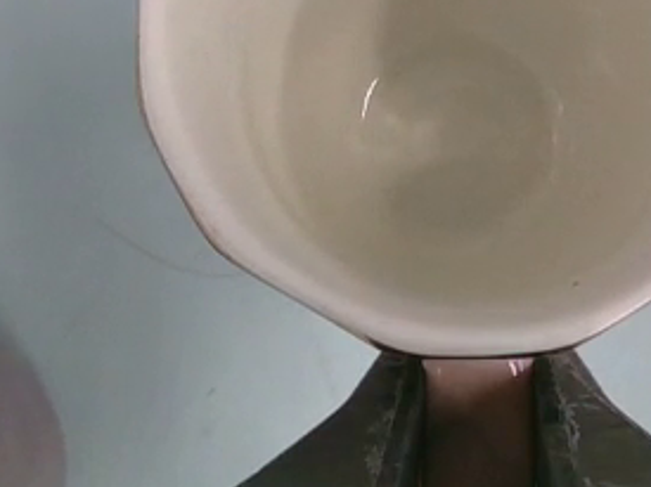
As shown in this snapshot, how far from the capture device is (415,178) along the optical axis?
0.194 m

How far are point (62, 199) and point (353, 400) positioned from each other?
0.182m

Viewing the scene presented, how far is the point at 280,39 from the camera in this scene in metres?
0.149

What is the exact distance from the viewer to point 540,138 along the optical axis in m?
0.184

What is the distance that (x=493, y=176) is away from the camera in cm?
18.8

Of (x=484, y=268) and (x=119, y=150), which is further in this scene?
(x=119, y=150)

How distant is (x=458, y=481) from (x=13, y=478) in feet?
0.455

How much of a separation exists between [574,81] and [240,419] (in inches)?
5.65

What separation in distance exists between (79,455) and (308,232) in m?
0.154

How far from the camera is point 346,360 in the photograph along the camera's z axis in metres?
0.264

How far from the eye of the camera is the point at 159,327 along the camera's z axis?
27.0 cm

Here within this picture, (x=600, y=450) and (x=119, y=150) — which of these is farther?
(x=119, y=150)

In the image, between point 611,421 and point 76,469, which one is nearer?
point 611,421

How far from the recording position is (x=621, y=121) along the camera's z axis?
150 millimetres

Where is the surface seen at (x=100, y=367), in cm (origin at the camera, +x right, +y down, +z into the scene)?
(-6.0, 3.4, 27.0)

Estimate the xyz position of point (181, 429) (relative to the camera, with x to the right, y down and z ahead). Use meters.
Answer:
(-0.039, 0.051, 0.267)

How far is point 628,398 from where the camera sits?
256 mm
